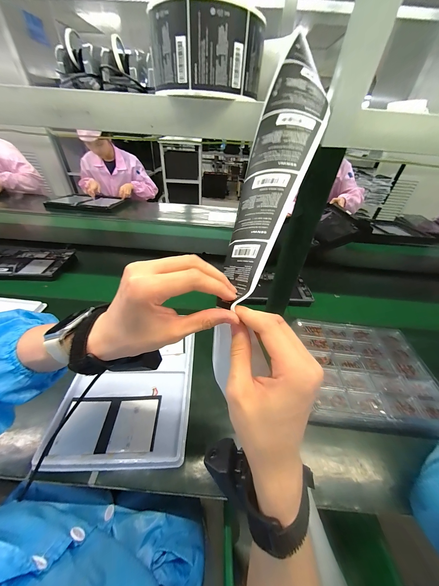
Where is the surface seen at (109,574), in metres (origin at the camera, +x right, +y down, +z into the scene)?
(-0.127, 0.326, 0.233)

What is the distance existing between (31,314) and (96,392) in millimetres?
223

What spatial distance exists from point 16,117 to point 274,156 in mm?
468

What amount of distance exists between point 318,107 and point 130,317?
1.013ft

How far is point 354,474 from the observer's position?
0.379 meters

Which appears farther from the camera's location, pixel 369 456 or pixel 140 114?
pixel 369 456

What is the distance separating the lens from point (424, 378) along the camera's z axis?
1.367 ft

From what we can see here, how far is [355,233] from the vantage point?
923 millimetres

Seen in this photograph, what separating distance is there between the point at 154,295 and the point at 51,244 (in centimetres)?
100.1

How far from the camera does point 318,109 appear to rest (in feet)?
0.766

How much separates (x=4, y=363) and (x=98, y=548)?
0.867 ft

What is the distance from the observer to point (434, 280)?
0.858 metres

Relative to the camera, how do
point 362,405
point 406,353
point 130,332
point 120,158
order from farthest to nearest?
1. point 120,158
2. point 406,353
3. point 362,405
4. point 130,332

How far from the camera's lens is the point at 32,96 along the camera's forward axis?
1.055ft

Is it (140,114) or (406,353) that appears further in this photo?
(406,353)

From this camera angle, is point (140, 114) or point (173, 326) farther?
point (140, 114)

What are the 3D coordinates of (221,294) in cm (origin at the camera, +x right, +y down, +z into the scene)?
(0.2, 0.2, 18.5)

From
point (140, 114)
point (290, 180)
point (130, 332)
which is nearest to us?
point (130, 332)

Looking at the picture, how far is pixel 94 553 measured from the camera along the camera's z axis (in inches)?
9.74

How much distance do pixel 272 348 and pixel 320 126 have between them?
0.821ft

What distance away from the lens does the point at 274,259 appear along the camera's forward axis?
46.0 centimetres

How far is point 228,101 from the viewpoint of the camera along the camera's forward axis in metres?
0.310

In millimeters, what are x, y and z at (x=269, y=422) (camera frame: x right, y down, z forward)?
(38, 97, 151)
